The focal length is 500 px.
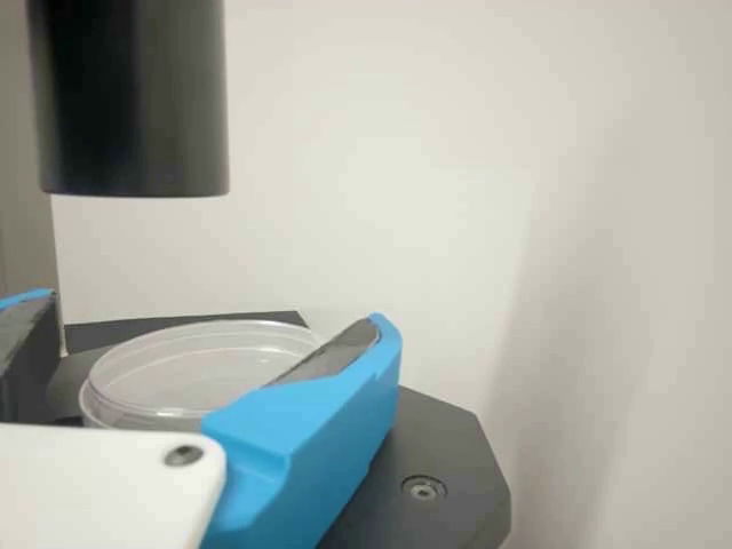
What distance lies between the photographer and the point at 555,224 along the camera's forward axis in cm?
38.6

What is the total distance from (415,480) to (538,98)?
347 mm

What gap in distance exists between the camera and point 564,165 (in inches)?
15.00

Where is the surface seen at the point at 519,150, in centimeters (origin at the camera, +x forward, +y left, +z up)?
(40.2, -12.7, 10.1)

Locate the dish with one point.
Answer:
(195, 371)

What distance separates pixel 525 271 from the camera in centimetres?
40.5

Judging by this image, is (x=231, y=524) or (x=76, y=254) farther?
(x=76, y=254)

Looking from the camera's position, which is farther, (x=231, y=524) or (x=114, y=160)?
(x=114, y=160)

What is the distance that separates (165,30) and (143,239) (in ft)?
2.368

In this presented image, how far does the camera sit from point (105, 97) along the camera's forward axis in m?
0.106

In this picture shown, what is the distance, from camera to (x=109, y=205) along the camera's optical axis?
2.491 ft

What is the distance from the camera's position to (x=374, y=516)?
0.369 feet

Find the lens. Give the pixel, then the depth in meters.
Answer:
(130, 92), 0.107 meters

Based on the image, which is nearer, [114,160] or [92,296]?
[114,160]

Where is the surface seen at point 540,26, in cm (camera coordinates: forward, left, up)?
(37.9, -13.5, 18.8)

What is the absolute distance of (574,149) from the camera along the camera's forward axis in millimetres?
376

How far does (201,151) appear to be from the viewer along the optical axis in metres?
0.122

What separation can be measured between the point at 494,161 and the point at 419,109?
0.326 feet

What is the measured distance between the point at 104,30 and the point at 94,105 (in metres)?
0.015
